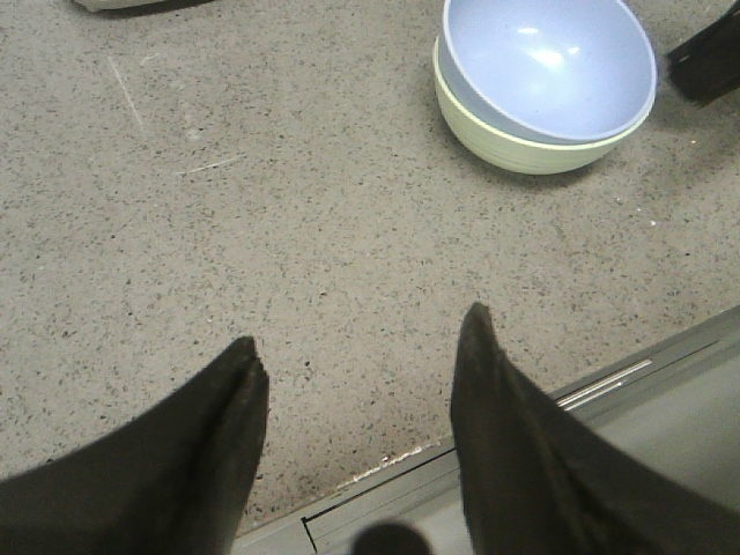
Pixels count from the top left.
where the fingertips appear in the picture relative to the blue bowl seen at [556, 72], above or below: below
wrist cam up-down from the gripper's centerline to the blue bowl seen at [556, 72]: 0.051 m up
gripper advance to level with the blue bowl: 0.315 m
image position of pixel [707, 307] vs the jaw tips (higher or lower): higher
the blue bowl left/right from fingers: 0.133 m right
